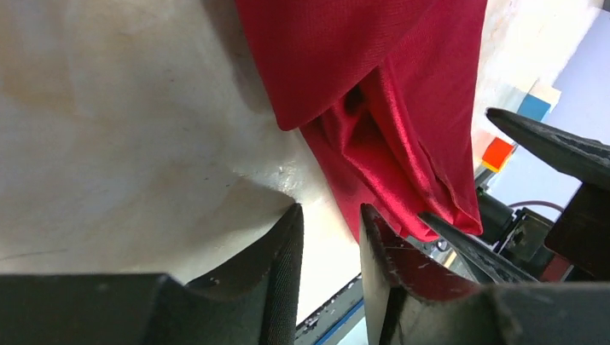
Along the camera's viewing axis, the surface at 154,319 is 1.3in out.
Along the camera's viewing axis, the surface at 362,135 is 4.7in out.
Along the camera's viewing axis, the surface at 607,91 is 24.0in out.
